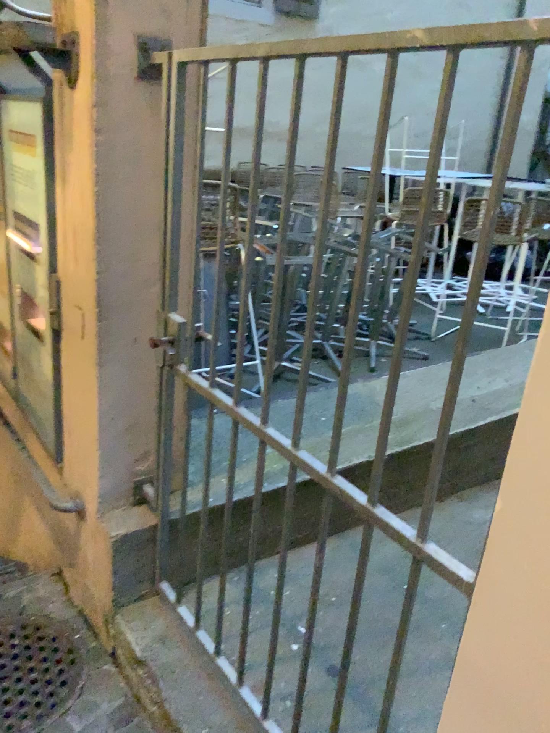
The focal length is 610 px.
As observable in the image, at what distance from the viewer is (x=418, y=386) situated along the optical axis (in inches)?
133

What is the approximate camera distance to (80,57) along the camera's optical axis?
163 centimetres

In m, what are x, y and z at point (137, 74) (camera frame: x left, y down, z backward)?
(0.37, -0.78, -1.65)

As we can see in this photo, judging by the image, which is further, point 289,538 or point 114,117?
point 289,538

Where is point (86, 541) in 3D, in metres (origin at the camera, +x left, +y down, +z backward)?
(0.67, 0.65, -2.15)

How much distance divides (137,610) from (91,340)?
947 mm

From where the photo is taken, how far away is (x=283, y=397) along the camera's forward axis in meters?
3.09

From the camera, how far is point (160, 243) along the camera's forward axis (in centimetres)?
190

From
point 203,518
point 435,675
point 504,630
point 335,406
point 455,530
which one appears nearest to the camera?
point 504,630

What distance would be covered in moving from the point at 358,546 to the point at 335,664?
88 centimetres

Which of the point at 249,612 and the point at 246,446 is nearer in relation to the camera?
the point at 249,612

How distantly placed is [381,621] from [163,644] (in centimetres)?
76

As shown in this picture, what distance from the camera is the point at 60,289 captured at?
6.87 feet

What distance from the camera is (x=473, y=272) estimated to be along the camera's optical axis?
3.40ft

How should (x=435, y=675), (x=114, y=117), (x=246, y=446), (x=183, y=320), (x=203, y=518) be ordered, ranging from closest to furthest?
(x=114, y=117) → (x=183, y=320) → (x=435, y=675) → (x=203, y=518) → (x=246, y=446)

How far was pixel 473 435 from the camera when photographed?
320 cm

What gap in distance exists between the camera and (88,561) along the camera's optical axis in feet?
7.13

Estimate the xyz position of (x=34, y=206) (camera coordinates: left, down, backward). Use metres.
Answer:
(0.97, -0.62, -2.46)

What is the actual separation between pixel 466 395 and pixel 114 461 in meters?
1.94

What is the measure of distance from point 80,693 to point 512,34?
85.2 inches

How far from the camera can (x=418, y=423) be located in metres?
2.95

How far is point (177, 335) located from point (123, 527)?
72cm

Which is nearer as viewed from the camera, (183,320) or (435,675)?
(183,320)
